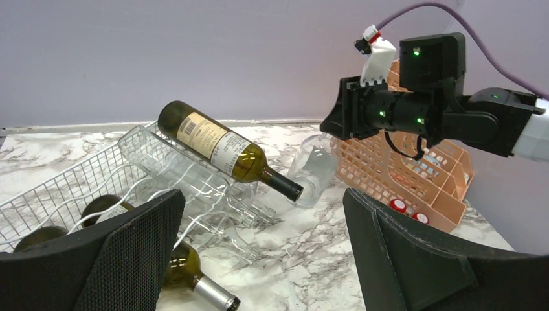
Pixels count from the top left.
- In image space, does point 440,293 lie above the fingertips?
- No.
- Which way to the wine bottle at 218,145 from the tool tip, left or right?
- Left, judging by the image.
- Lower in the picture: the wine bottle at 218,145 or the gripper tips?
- In the picture, the gripper tips appear lower than the wine bottle at 218,145.
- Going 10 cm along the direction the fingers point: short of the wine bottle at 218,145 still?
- yes
